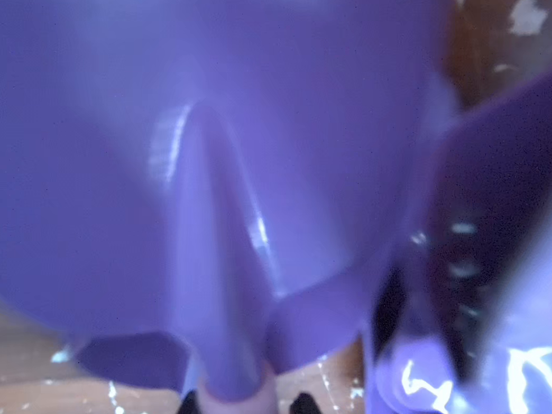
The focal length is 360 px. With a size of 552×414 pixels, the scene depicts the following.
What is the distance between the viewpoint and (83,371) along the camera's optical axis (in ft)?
0.308

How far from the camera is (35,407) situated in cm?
9.5

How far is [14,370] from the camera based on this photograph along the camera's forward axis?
88 millimetres

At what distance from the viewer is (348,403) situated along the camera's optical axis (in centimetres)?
13.5

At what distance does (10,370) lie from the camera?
0.286ft

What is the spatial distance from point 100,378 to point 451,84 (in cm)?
11.4

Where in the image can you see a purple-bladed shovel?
(120, 99)

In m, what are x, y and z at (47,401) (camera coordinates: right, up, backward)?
(-0.063, -0.050, -0.095)

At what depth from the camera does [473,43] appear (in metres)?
0.084

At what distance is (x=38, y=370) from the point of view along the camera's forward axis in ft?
0.294

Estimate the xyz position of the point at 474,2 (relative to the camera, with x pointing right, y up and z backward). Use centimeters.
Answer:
(4.3, 4.2, -7.9)

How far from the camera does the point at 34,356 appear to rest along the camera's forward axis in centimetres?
8.7

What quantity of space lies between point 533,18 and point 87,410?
0.149 m
